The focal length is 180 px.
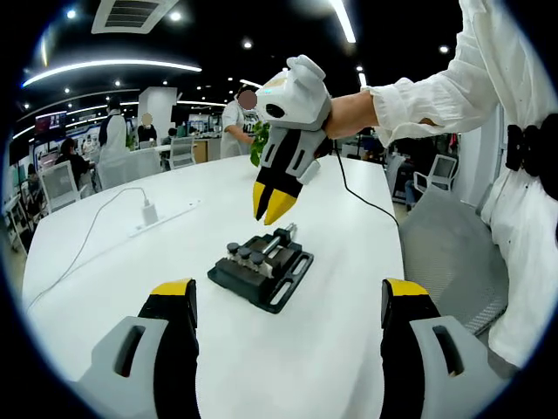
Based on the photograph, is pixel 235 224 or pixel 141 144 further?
pixel 141 144

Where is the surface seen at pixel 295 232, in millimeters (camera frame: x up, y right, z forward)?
(-68, 24, 434)

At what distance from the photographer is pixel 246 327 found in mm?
197

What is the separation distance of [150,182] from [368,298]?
98.8cm

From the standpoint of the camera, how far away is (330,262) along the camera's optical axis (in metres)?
0.337

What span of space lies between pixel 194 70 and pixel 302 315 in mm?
5039

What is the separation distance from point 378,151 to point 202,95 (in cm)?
560.9

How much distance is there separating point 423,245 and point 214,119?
6607 millimetres

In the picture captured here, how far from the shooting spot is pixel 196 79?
4.110 meters

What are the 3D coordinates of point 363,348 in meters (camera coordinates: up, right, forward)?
(-0.185, 0.100, 0.164)

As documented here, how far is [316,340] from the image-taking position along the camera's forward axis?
18.3 cm

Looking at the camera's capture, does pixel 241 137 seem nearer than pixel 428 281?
No

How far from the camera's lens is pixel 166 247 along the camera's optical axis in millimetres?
329

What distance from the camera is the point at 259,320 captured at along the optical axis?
0.210 meters

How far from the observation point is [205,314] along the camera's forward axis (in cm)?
20.5

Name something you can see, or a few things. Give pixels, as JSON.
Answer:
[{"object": "air vent", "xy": [132, 13]}]

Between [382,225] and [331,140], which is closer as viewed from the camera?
[331,140]

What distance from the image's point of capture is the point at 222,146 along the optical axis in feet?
5.458
